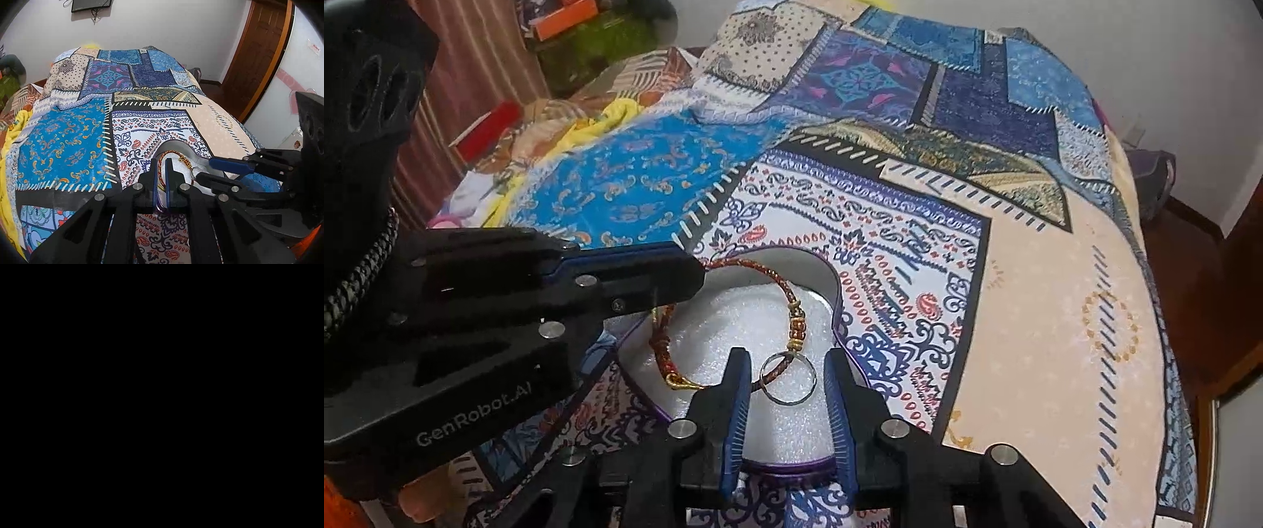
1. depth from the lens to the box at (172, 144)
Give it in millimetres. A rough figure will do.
170 mm
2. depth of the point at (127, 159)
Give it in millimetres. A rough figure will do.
176 mm
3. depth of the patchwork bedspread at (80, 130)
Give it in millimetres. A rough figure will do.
198 mm
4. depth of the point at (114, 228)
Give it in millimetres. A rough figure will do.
43 mm
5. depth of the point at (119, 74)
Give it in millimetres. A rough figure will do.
445 mm
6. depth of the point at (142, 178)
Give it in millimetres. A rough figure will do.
92 mm
